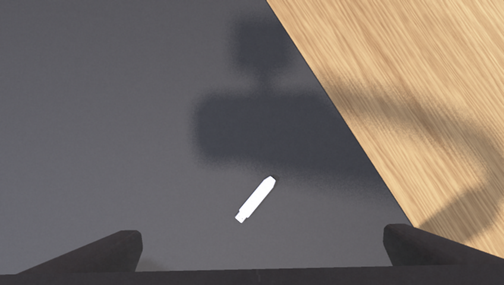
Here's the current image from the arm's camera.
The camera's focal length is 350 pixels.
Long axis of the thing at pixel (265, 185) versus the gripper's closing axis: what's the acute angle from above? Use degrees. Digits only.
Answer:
48
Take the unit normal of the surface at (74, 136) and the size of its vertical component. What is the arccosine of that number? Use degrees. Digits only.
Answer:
0
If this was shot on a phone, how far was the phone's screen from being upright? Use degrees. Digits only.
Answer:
84
